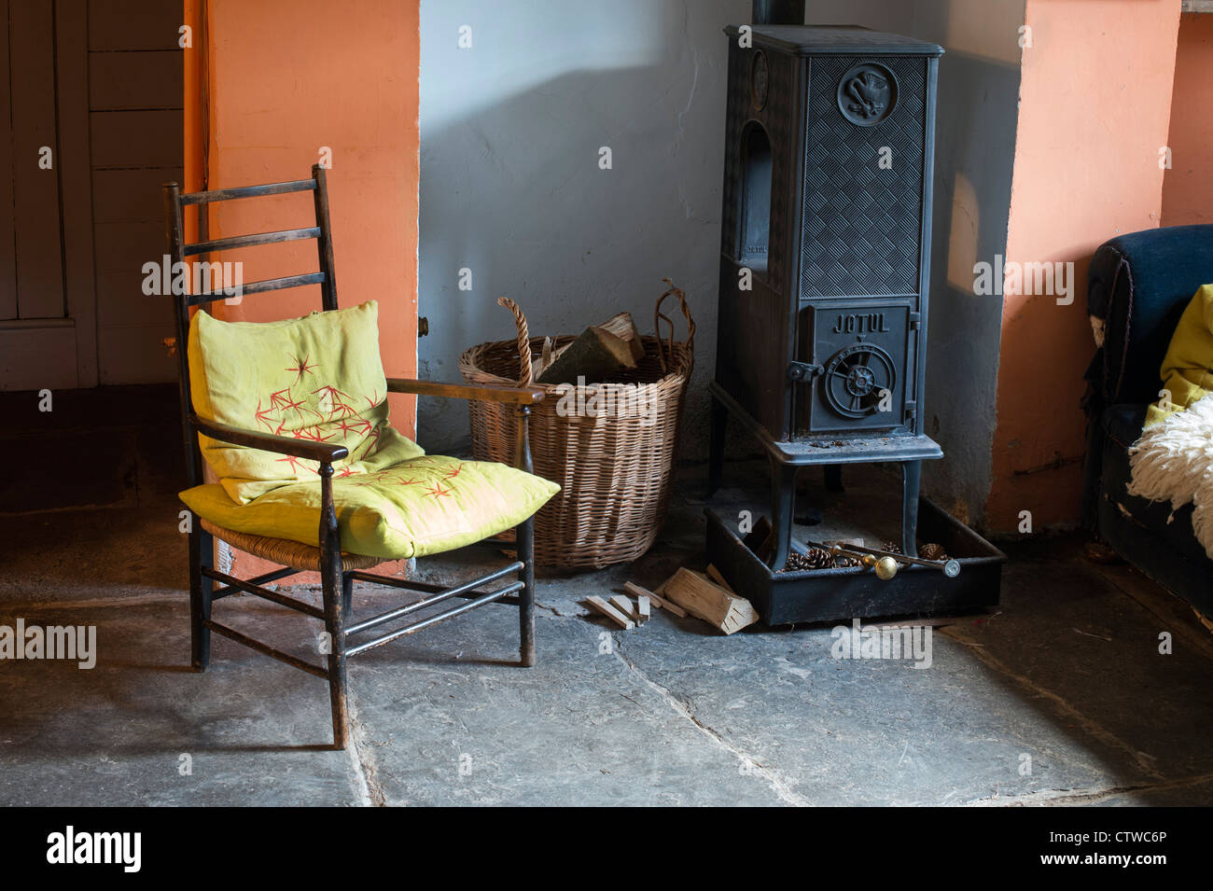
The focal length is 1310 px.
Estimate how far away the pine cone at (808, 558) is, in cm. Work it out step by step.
Endpoints: (786, 561), (834, 558)
Physical size ~ 13.2 cm
Size in the image = sqrt((834 - 786)**2 + (561 - 558)**2) = 48 px
Distance from the camera = focal length * physical size / size in the image = 1310 * 13.2 / 48 = 360.2 cm
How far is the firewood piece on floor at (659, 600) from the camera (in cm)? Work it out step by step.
Endpoints: (624, 583), (686, 616)
Physical size ~ 19.3 cm
Size in the image = sqrt((686 - 624)**2 + (616 - 583)**2) = 70 px
Distance from the camera = focal length * physical size / size in the image = 1310 * 19.3 / 70 = 361.2 cm
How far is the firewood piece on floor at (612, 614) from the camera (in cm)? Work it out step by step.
Endpoints: (587, 596), (634, 628)
Physical size ~ 15.3 cm
Size in the image = sqrt((634 - 587)**2 + (628 - 596)**2) = 57 px
Distance from the camera = focal length * physical size / size in the image = 1310 * 15.3 / 57 = 351.6 cm
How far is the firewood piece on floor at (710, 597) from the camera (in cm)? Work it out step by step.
Endpoints: (670, 578), (750, 625)
Physical size ~ 25.1 cm
Size in the image = sqrt((750 - 670)**2 + (625 - 578)**2) = 93 px
Distance from the camera = focal length * physical size / size in the image = 1310 * 25.1 / 93 = 353.6 cm
